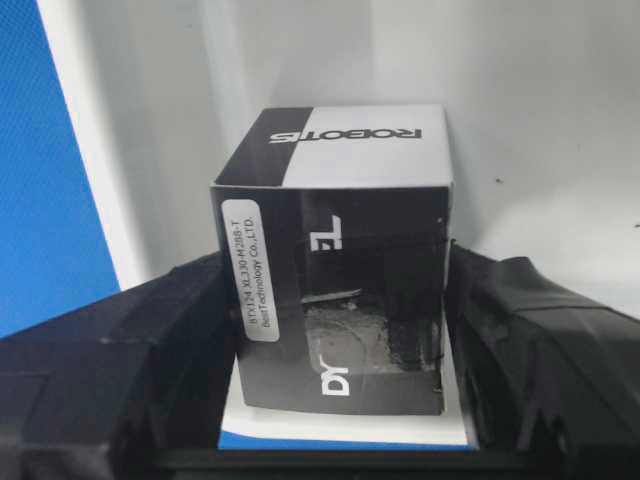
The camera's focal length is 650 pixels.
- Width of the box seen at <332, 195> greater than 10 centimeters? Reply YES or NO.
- NO
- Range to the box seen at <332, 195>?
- 12.9 centimeters
